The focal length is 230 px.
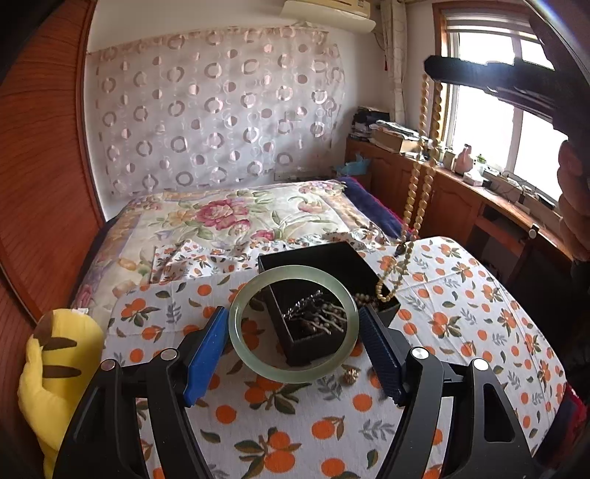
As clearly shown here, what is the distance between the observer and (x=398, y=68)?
4.637 feet

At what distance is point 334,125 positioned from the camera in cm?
194.6

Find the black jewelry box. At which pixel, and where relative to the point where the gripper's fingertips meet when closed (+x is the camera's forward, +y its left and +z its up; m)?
(313, 348), offset (0.076, -0.019, -0.061)

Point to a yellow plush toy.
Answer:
(55, 369)

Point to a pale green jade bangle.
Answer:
[240, 328]

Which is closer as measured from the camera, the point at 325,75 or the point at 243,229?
the point at 243,229

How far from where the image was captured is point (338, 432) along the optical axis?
162 mm

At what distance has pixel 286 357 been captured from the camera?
231mm

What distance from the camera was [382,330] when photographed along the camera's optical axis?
0.292 feet

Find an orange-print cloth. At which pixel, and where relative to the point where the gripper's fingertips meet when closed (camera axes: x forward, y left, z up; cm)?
(461,313), offset (14.3, -26.0, -6.3)

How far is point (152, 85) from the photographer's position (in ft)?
3.921

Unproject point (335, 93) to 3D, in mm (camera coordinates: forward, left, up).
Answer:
(1744, -390, 1491)

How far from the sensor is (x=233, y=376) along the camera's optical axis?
0.680ft

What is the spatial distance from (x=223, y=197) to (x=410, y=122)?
71.45 inches

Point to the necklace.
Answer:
[426, 189]

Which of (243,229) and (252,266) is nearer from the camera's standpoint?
(252,266)

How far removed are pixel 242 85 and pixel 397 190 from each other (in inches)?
61.18

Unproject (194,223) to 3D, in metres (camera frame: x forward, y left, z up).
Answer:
(0.986, 0.466, 0.127)

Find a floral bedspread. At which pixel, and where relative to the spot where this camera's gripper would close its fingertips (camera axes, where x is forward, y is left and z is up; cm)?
(221,217), offset (90.3, 34.5, 19.2)

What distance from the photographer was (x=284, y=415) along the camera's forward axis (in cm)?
17.7

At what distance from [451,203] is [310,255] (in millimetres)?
1350

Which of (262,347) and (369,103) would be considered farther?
(369,103)

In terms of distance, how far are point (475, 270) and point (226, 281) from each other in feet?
1.556
